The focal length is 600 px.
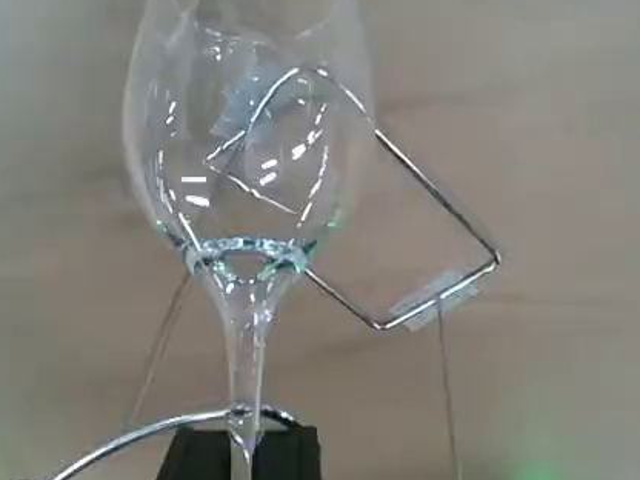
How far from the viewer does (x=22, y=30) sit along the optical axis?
35.3 cm

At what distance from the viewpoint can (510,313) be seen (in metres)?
0.468

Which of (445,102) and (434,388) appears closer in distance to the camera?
(445,102)

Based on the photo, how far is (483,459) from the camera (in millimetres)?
589

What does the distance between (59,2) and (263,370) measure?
331 millimetres

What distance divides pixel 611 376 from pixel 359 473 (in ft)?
0.876

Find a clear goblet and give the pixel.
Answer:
(245, 110)

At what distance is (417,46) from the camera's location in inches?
13.74

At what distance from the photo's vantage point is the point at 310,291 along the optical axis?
0.467 meters

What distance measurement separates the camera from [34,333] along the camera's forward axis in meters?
0.516

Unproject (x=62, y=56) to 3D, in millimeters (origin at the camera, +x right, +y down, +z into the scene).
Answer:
(-159, -113, 362)

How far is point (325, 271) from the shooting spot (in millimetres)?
454

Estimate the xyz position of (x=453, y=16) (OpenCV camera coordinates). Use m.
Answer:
(0.073, -0.123, 0.338)

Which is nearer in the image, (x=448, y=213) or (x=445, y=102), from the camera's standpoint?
(x=445, y=102)

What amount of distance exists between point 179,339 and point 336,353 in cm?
13.7

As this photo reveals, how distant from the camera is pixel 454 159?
1.282 ft

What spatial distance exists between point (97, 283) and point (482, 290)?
0.305 meters

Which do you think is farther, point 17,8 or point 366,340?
point 366,340
